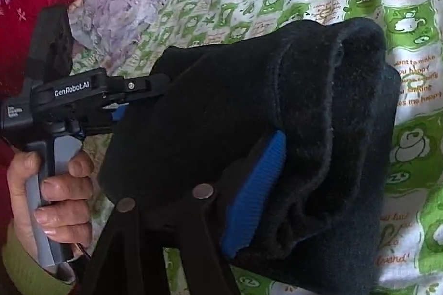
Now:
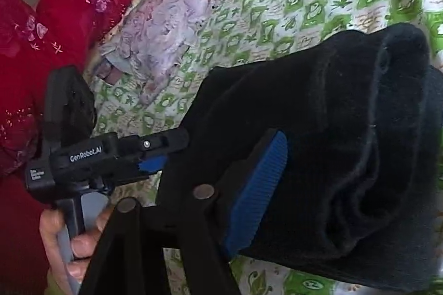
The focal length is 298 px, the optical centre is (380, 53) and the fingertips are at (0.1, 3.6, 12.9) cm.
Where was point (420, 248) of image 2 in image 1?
[360, 254]
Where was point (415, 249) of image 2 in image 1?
[355, 255]
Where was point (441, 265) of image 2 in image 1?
[382, 273]
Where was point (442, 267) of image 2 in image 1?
[383, 275]
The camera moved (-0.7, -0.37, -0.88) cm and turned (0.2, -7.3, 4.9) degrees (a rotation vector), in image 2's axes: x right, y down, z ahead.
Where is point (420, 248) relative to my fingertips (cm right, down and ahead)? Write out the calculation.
Match in image 1: (360, 254)
Lens distortion: too large to triangulate
Depth ≈ 11.2 cm
Right of the camera ≈ 1.8 cm
Down from the camera ≈ 8.8 cm
Offset = (right, down, depth) - fingertips = (1.8, 8.8, 11.2) - (0.1, 3.6, 12.9) = (1.7, 5.2, -1.7) cm
Between the fingers? no
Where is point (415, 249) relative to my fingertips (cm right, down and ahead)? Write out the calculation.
Match in image 1: (355, 255)
Lens distortion: too large to triangulate
Depth ≈ 11.1 cm
Right of the camera ≈ 1.5 cm
Down from the camera ≈ 8.8 cm
Offset = (right, down, depth) - fingertips = (1.5, 8.8, 11.1) - (0.1, 3.6, 12.9) = (1.4, 5.2, -1.8) cm
Between the fingers? no
